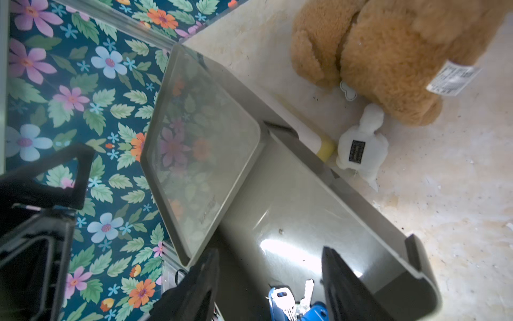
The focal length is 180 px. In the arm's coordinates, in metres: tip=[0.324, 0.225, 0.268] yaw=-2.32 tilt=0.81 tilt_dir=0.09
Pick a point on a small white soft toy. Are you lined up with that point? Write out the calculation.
Small white soft toy: pixel (361, 147)
Spot straight below the gripper: (333, 214)
Offset right in the image ≈ 0.009 m
Offset up in the image ≈ 0.071 m
Image right, in the arm's axes = (cos(yaw), sin(yaw)) = (cos(-2.32), sin(-2.32)) = (-0.681, -0.732)
Image up, in the arm's axes = (-sin(yaw), cos(yaw)) = (0.732, -0.681)
Move = offset right · image right + offset up · image up = 0.009 · (-0.681, -0.732) + 0.071 · (0.732, -0.681) = (0.046, -0.055) m
New position = tip + move = (0.324, 0.225) + (0.046, -0.055) = (0.370, 0.170) m
Length of the move = √(0.046² + (-0.055)²) = 0.072 m
Lined up (within 0.02 m)? 0.072 ≥ 0.02, so no
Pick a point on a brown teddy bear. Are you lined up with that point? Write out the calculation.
Brown teddy bear: pixel (389, 55)
Spot straight below the gripper: (333, 214)
Offset right in the image ≈ 0.049 m
Offset up in the image ≈ 0.143 m
Image right, in the arm's axes = (cos(yaw), sin(yaw)) = (cos(-2.32), sin(-2.32)) = (-0.681, -0.732)
Image up, in the arm's axes = (-sin(yaw), cos(yaw)) = (0.732, -0.681)
Move = offset right · image right + offset up · image up = 0.049 · (-0.681, -0.732) + 0.143 · (0.732, -0.681) = (0.071, -0.133) m
New position = tip + move = (0.324, 0.225) + (0.071, -0.133) = (0.395, 0.092) m
Length of the move = √(0.071² + (-0.133)²) = 0.151 m
Lined up (within 0.02 m)? 0.151 ≥ 0.02, so no
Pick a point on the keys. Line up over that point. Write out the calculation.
Keys: pixel (291, 301)
Spot straight below the gripper: (333, 214)
Offset right in the image ≈ -0.051 m
Offset up in the image ≈ -0.106 m
Image right, in the arm's axes = (cos(yaw), sin(yaw)) = (cos(-2.32), sin(-2.32)) = (-0.681, -0.732)
Image up, in the arm's axes = (-sin(yaw), cos(yaw)) = (0.732, -0.681)
Move = offset right · image right + offset up · image up = -0.051 · (-0.681, -0.732) + (-0.106) · (0.732, -0.681) = (-0.043, 0.110) m
New position = tip + move = (0.324, 0.225) + (-0.043, 0.110) = (0.281, 0.335) m
Length of the move = √((-0.043)² + 0.110²) = 0.118 m
Lined up before moving (within 0.02 m)? 0.118 ≥ 0.02, so no
